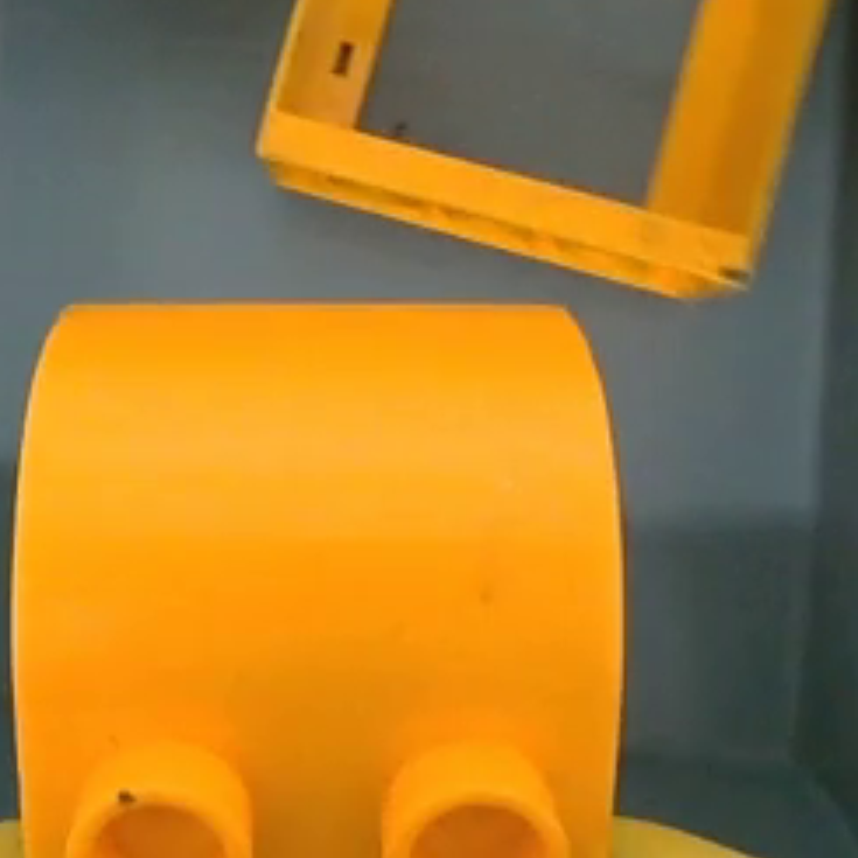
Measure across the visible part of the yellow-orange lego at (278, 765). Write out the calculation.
True size ≈ 3.0 cm
Edge pixels: (22, 765), (614, 765)
Apparent size = 614 − 22 = 592 px
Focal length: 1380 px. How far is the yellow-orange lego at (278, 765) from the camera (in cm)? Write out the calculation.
Distance = focal length × true size ÷ apparent size = 1380 × 3.0 ÷ 592 = 7.0 cm
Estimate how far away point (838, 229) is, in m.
0.200
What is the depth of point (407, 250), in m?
0.206
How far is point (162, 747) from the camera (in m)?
0.069
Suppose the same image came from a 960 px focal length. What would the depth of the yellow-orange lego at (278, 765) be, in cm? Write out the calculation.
Distance = focal length × true size ÷ apparent size = 960 × 3.0 ÷ 592 = 4.9 cm
